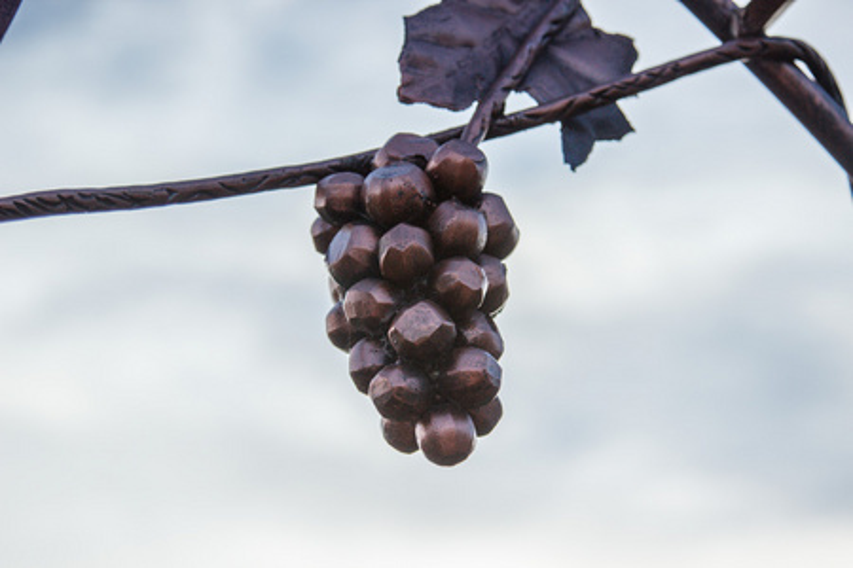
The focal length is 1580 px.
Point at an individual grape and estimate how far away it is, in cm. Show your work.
Position in the image: (399, 194)
Endpoints: (364, 199), (433, 190)
Span in the image = √((433 − 364)² + (199 − 190)²) = 70 px
Real span ≈ 2.2 cm
Distance = focal length × real span ÷ span in the image = 1580 × 2.2 ÷ 70 = 49.7 cm
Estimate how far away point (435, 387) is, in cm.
49.2
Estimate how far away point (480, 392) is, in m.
0.49
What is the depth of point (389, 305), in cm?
49.1
